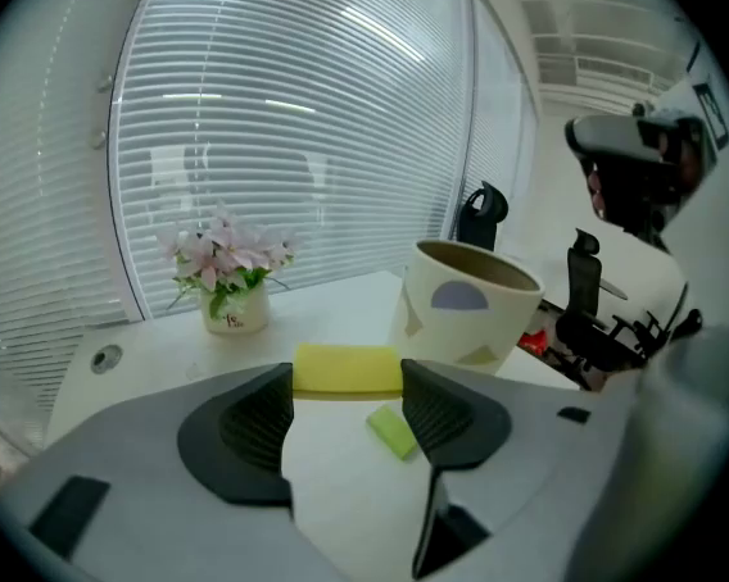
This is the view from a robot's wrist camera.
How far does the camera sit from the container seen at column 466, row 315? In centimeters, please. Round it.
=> About 18 centimeters.
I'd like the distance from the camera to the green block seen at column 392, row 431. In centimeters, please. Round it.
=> About 20 centimeters.
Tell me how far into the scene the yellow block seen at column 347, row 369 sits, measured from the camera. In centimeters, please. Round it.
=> About 10 centimeters.
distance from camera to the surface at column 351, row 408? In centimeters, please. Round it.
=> About 23 centimeters.
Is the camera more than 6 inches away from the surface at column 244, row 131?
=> Yes.
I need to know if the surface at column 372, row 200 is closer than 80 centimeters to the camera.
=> Yes.
